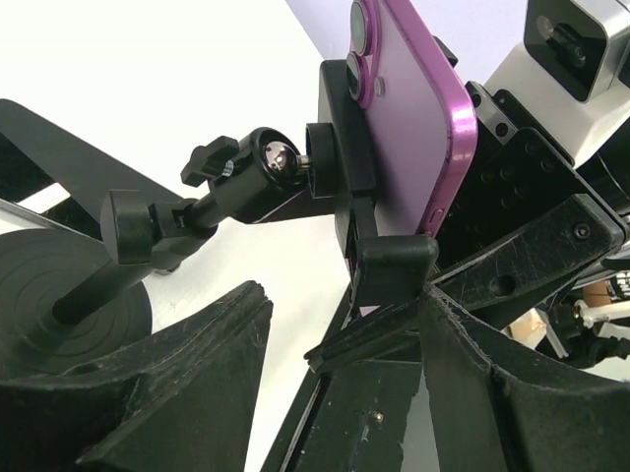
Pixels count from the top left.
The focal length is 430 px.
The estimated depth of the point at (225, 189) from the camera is 15.3 cm.
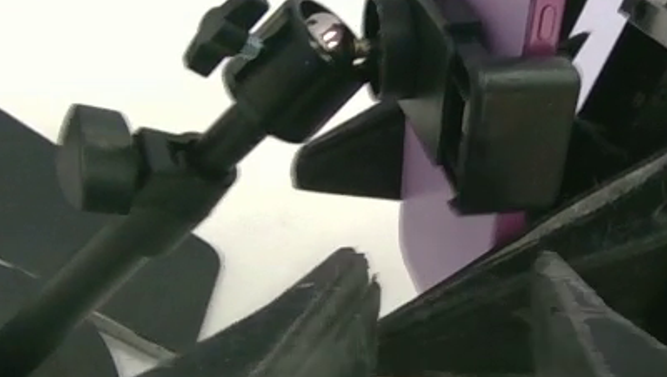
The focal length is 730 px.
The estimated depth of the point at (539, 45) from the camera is 14.2 cm.
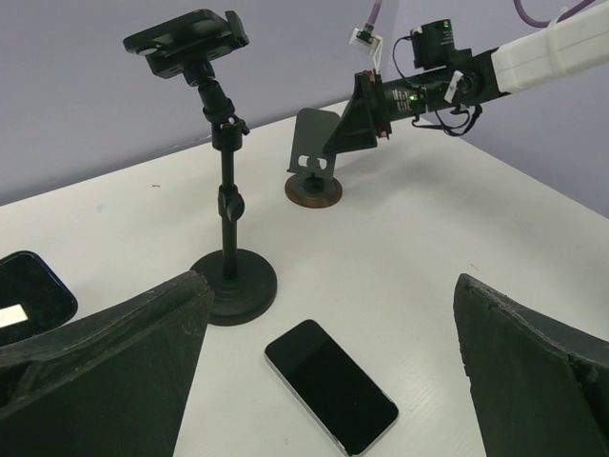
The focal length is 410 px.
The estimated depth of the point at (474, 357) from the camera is 11.9 cm.
